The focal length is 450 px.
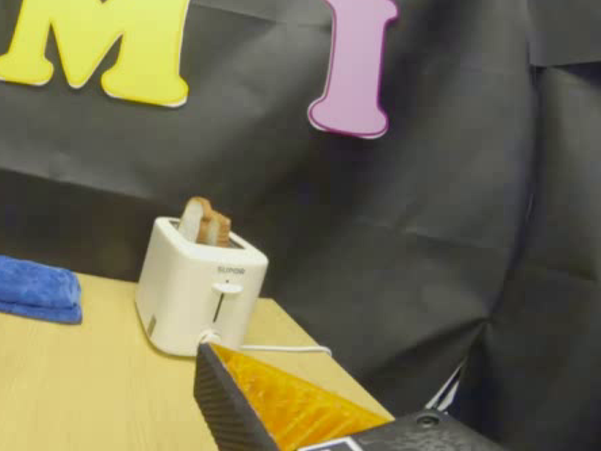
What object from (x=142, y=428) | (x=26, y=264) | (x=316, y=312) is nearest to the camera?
(x=142, y=428)

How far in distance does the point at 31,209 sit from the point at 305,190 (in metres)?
0.498

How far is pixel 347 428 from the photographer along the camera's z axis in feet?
0.345

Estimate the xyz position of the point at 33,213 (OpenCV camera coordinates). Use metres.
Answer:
(-0.472, -0.016, 0.671)

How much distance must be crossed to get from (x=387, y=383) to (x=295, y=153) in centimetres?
56.6

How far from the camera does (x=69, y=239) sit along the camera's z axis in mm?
703

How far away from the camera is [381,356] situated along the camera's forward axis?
0.847 meters

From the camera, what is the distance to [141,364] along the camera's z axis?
499 millimetres

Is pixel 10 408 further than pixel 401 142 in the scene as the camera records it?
No

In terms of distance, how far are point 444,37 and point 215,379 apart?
0.871m

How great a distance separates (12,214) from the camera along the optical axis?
2.172ft

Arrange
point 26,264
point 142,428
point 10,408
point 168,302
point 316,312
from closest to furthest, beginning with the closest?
1. point 10,408
2. point 142,428
3. point 168,302
4. point 26,264
5. point 316,312

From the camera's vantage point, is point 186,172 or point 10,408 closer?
point 10,408

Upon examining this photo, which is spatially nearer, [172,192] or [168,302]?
[168,302]

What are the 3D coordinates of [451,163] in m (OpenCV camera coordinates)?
(0.307, -0.116, 0.812)

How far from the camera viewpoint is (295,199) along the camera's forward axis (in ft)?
2.583

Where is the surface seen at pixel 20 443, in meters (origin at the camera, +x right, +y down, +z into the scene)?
(-0.205, 0.231, 0.280)

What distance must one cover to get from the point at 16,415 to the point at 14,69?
2.227 ft

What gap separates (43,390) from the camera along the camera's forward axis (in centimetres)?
37.1

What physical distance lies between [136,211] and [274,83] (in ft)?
1.163

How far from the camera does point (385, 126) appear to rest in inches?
30.39

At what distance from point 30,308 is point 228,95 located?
51.0 cm

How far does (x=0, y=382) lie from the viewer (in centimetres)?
34.9
